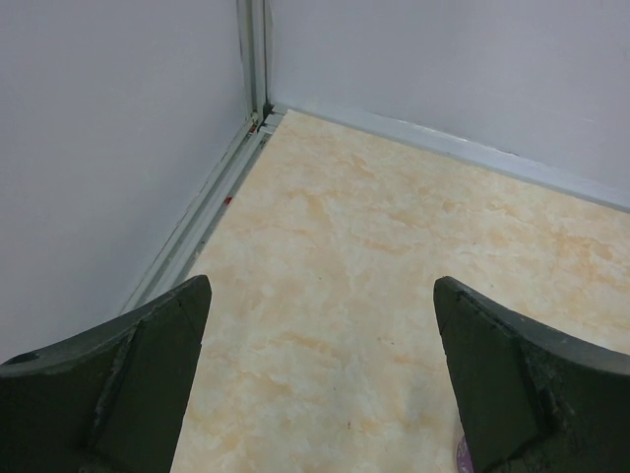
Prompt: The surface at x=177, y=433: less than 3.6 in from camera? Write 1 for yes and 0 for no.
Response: 0

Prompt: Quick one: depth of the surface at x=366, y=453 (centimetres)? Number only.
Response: 34.1

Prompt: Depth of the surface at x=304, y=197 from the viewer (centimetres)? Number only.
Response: 49.3

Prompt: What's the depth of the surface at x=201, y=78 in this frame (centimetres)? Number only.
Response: 45.7

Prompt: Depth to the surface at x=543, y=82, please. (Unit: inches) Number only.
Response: 18.6

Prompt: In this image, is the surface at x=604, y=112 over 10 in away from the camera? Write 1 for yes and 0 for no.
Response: 1

